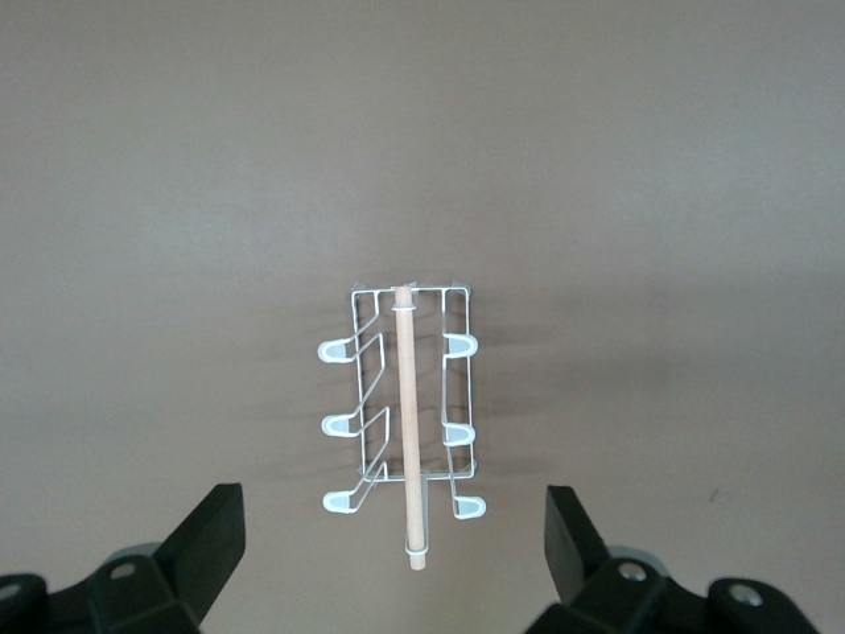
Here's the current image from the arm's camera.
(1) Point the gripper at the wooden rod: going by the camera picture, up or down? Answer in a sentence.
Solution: Camera frame says up.
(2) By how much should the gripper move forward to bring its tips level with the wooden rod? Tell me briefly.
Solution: The wooden rod: 25.4 cm.
